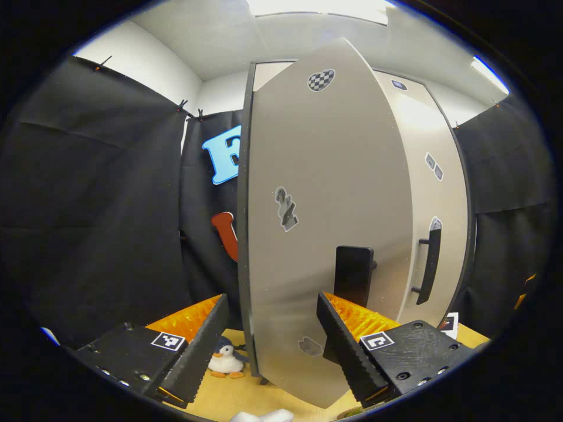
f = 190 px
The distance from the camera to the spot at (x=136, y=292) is 54.6 cm.
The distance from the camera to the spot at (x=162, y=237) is 75.4 cm.
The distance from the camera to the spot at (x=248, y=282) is 29.4 cm.
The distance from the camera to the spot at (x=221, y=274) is 94.5 cm.
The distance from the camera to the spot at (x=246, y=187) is 31.2 cm.
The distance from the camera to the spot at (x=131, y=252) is 56.7 cm.
